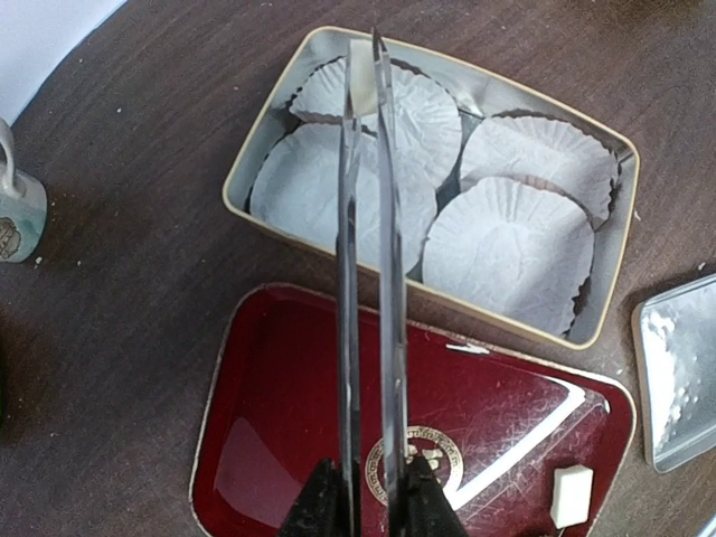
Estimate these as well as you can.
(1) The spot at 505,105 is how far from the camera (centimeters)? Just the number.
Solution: 18.6
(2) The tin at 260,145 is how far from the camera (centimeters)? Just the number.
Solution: 18.4
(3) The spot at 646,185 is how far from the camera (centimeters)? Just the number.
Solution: 20.3
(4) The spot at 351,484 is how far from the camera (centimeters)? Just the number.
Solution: 7.7
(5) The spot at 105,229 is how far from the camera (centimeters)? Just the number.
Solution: 22.4
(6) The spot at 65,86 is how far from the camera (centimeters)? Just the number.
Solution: 24.5
